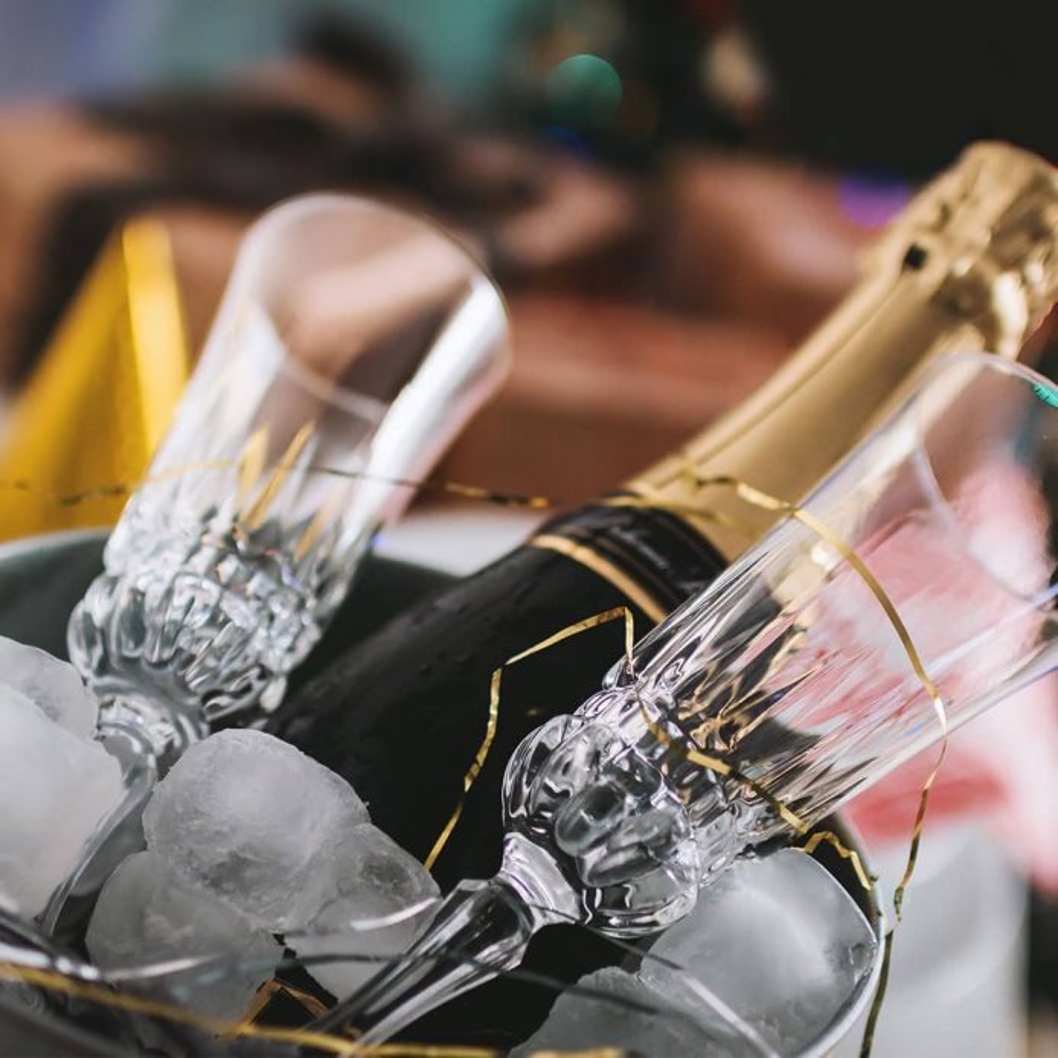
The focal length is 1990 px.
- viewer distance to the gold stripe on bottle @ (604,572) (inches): 20.8
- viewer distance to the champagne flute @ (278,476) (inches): 19.7
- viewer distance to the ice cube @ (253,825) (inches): 14.9
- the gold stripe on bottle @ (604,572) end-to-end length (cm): 3.9
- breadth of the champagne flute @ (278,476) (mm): 58
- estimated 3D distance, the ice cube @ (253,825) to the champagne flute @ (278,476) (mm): 141
